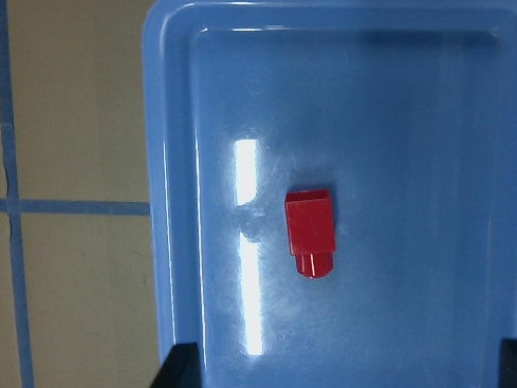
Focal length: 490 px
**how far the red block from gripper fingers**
6 in

